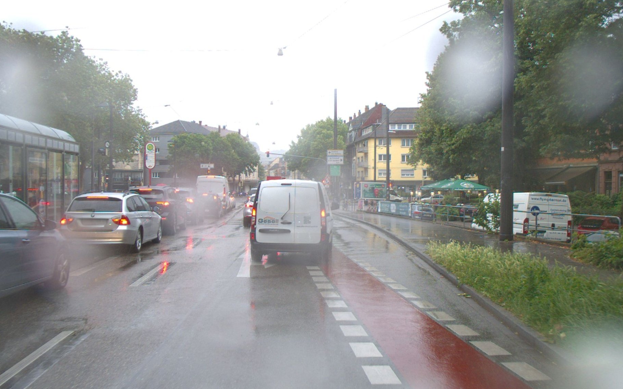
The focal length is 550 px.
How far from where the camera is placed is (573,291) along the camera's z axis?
6334 millimetres

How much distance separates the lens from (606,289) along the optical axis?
598 centimetres

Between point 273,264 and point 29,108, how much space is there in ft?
204

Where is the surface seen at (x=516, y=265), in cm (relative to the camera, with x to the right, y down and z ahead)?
(317, 105, 855)

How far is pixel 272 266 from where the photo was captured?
11.5 meters

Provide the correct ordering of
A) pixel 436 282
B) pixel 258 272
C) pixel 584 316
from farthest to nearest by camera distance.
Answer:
pixel 258 272 → pixel 436 282 → pixel 584 316

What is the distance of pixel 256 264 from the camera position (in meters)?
11.8

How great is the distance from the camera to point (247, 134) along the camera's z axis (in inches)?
453

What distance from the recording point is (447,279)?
33.8 feet

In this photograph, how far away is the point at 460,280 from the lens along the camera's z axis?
9.74 meters

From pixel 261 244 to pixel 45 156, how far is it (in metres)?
7.25

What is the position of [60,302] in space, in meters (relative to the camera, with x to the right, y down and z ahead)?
(-5.62, 2.30, 12.46)

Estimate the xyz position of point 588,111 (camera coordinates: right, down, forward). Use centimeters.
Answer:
(1226, -350, 2438)

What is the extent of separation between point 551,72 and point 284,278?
22.1 meters

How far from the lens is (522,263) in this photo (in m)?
8.95

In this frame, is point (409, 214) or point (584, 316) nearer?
point (584, 316)

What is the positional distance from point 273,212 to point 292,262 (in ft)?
3.51

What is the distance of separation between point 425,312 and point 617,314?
239 centimetres

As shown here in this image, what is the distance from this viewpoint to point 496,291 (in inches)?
313

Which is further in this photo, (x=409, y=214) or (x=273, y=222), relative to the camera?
(x=409, y=214)

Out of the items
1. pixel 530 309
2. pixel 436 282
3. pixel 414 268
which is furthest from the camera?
pixel 414 268

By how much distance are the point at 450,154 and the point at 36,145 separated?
89.9 feet

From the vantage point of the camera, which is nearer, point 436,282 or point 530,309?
point 530,309
